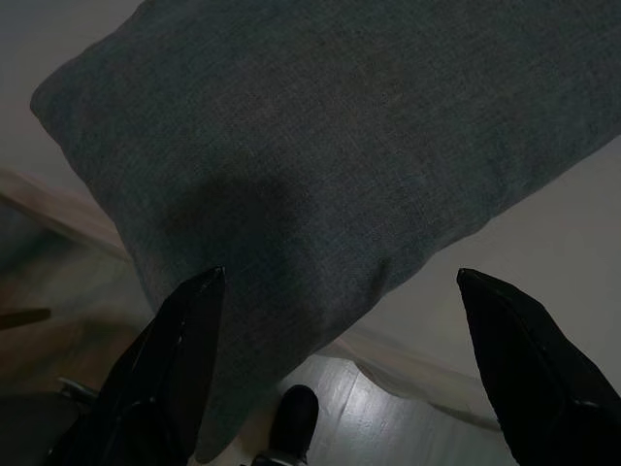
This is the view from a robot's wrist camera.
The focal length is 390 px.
[request] How far would I have to move to get from the pillow seen at (330, 165) to point (215, 210) in a straight line?
[reply] approx. 5.0 cm
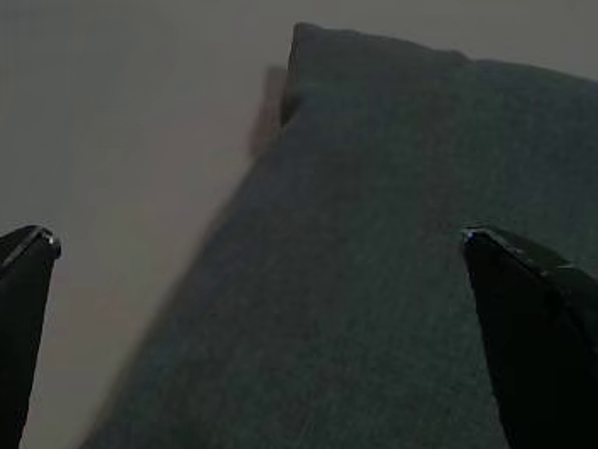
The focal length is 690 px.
[request] How far would I have to move to get from the pillow seen at (427, 312) to point (260, 334) in a straight line?
[reply] approx. 7.1 cm
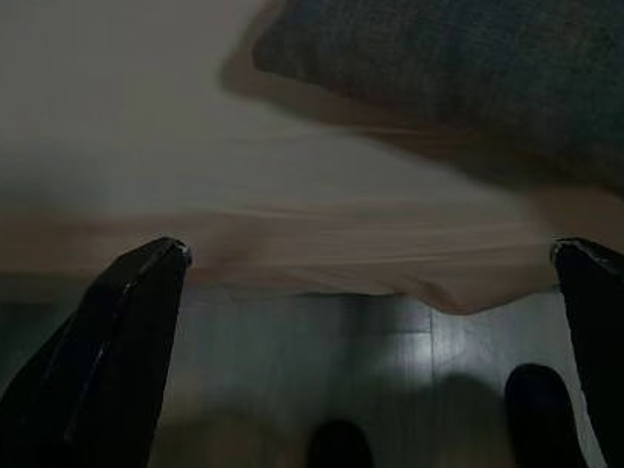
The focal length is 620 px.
[request] How far would I have to move to get from point (507, 278) to point (139, 375) in a straight line?
[reply] approx. 29.1 cm
